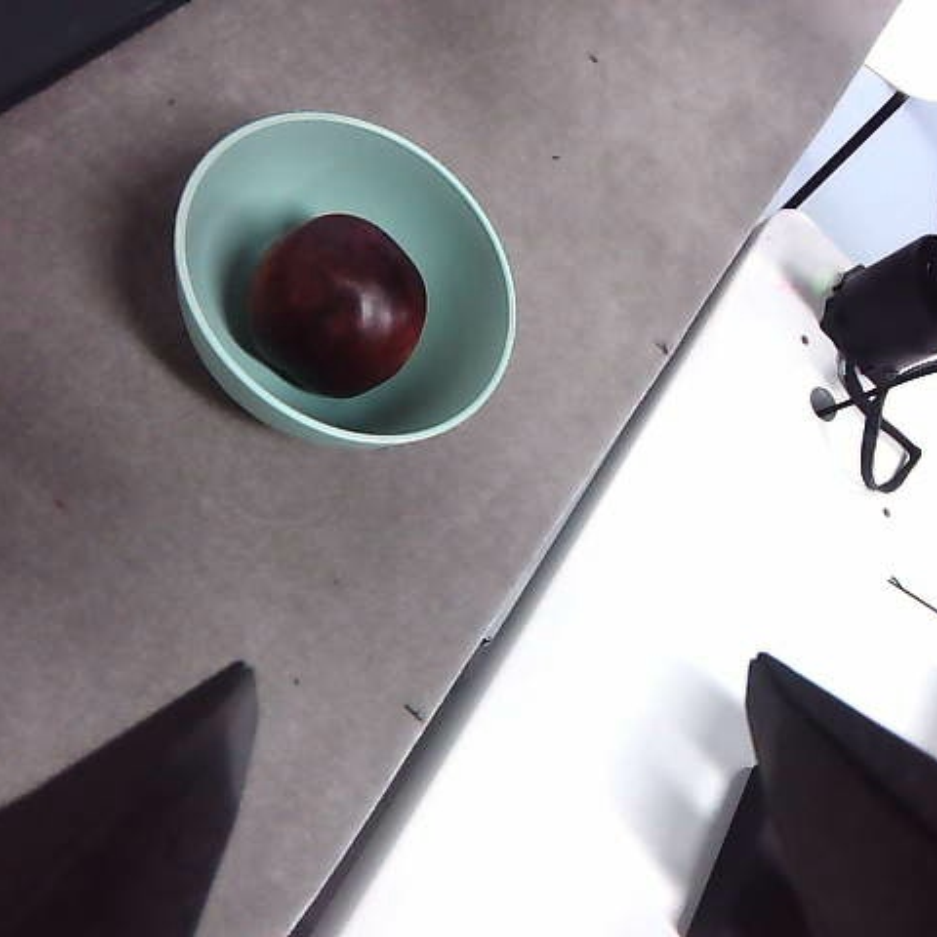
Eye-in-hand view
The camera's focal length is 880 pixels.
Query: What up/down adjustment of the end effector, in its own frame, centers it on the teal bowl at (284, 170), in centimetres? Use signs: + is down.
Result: -6.0
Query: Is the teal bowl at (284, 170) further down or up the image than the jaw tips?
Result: up
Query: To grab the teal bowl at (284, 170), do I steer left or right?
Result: left
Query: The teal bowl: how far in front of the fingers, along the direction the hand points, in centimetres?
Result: 23.6
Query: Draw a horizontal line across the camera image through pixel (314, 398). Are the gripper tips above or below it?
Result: below
